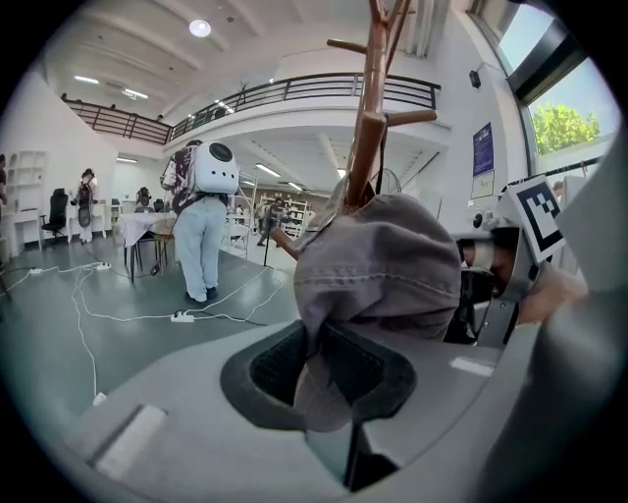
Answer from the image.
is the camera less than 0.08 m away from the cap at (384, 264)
No.
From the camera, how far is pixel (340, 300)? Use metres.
Along the camera's viewing axis, pixel (340, 300) is 0.096 m out.
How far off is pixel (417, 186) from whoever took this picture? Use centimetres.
From where the picture was taken, pixel (417, 186) is about 235.5 cm away.
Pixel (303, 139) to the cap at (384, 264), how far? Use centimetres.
Measured in 3D, the distance from pixel (303, 139) to the cap at (384, 264) is 323.6 cm.
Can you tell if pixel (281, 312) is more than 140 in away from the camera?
No.
